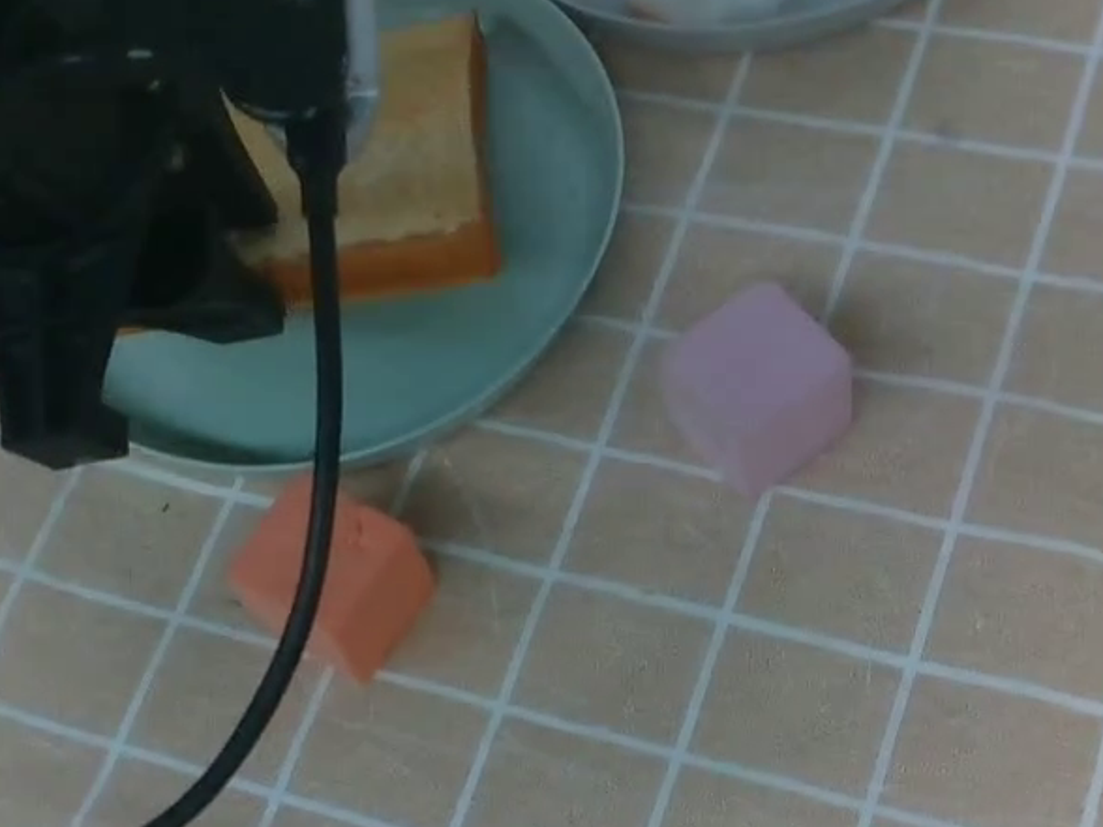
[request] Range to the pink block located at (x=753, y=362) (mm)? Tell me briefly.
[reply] Looking through the camera, the pink block located at (x=753, y=362) is about 434 millimeters away.
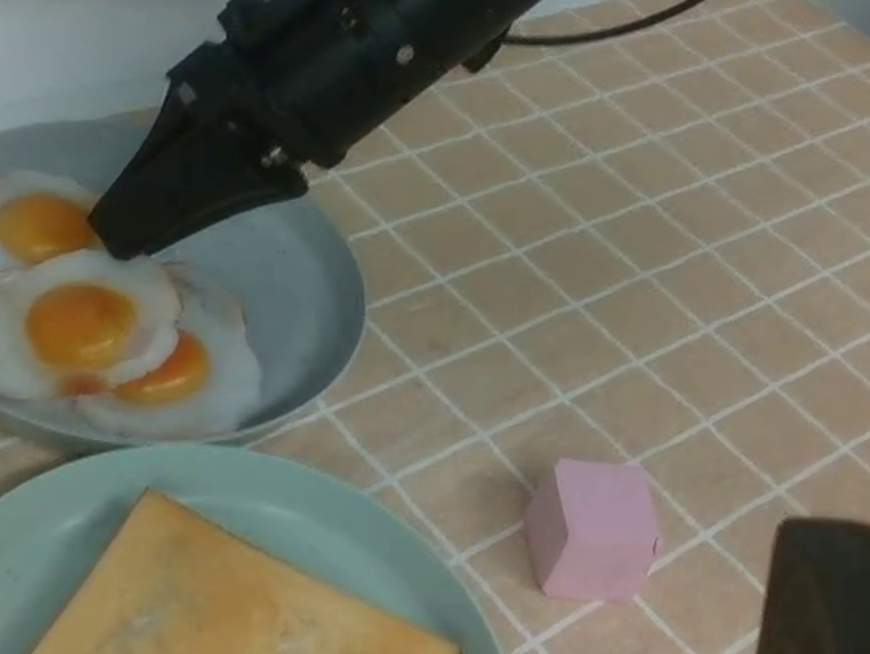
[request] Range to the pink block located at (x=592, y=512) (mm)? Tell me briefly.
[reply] Looking through the camera, the pink block located at (x=592, y=512) is about 485 millimeters away.
